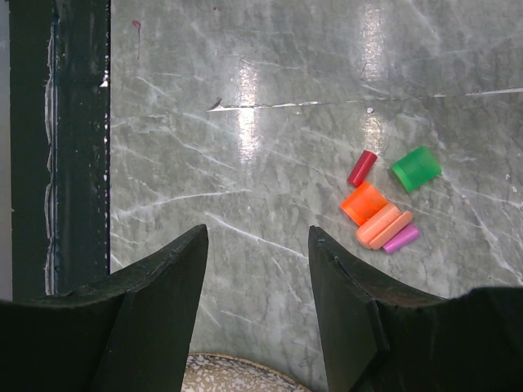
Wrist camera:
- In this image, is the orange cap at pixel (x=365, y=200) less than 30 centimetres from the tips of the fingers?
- Yes.
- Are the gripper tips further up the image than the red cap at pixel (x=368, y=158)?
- No.
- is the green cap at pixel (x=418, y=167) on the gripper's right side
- Yes.
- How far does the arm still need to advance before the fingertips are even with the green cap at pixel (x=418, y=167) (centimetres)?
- About 9.9 centimetres.
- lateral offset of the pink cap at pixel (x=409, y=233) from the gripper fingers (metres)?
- Maybe 0.119 metres to the right.
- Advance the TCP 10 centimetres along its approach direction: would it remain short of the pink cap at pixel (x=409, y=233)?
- No.
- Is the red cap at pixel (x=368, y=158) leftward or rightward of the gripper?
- Right, judging by the image.
